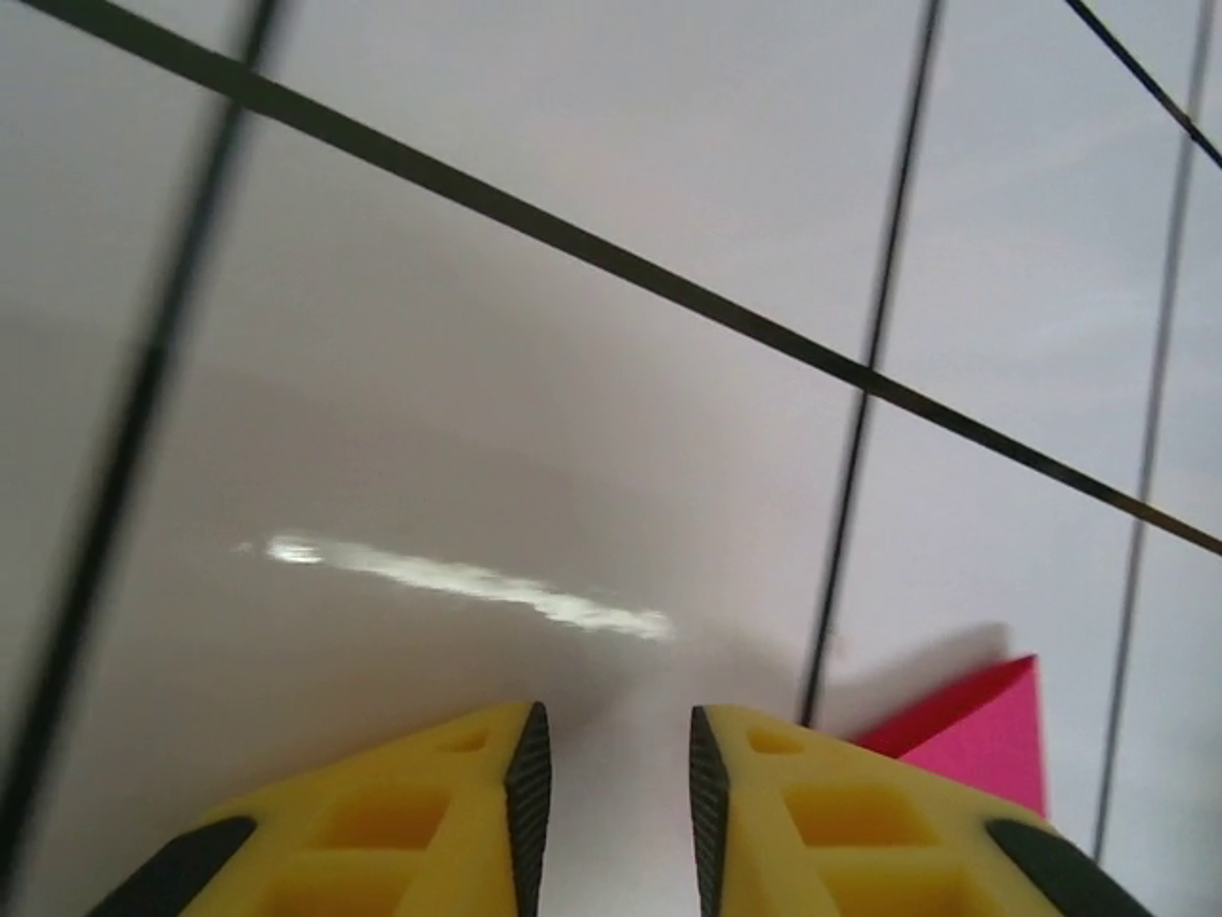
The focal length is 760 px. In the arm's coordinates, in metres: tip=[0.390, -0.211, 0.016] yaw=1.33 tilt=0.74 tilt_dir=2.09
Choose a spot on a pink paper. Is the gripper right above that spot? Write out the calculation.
Pink paper: pixel (974, 734)
Spot straight below the gripper: (587, 722)
Error right in the image ≈ 0.074 m
Error up in the image ≈ -0.013 m
Image right, in the arm's axes = (cos(yaw), sin(yaw)) = (cos(1.33), sin(1.33)) = (0.238, 0.971)
Image up, in the arm's axes = (-sin(yaw), cos(yaw)) = (-0.971, 0.238)
Move = error right * image right + error up * image up = 0.074 * (0.238, 0.971) + (-0.013) * (-0.971, 0.238) = (0.030, 0.069) m
Goal = tip + move = (0.390, -0.211) + (0.030, 0.069) = (0.420, -0.142) m
Length of the move = sqrt(0.030^2 + 0.069^2) = 0.075 m
Lined up (within 0.02 m)? 0.075 >= 0.02, so no
